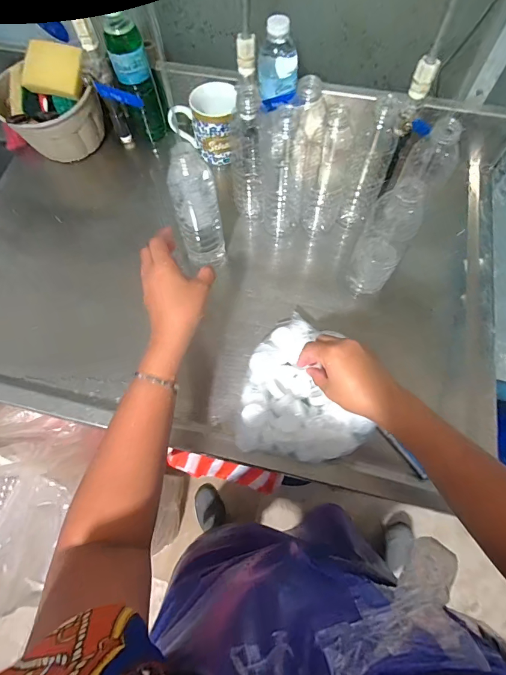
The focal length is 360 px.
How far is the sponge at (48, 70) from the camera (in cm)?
60.8
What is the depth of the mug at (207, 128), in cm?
63.6
